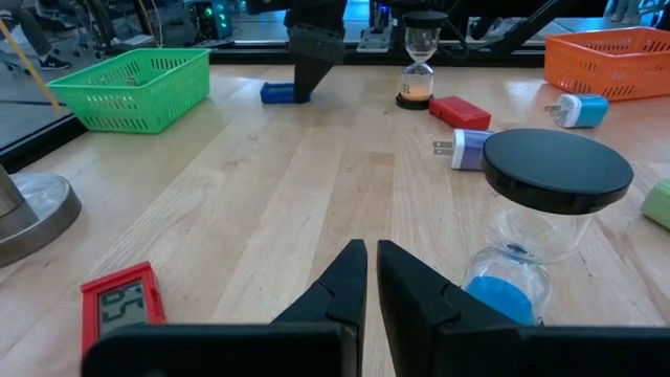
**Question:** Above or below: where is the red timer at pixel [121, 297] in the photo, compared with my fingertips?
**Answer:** The red timer at pixel [121, 297] appears below the fingertips in the photo.

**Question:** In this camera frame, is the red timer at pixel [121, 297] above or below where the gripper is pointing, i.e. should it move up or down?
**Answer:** Move down in the image.

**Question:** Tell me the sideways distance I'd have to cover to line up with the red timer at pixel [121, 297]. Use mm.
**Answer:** I'd say 126 mm left.

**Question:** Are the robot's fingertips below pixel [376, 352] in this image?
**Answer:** No.

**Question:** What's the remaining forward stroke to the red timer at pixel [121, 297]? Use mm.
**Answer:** I'd say 53 mm.

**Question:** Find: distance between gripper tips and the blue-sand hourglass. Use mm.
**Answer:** It measures 65 mm.

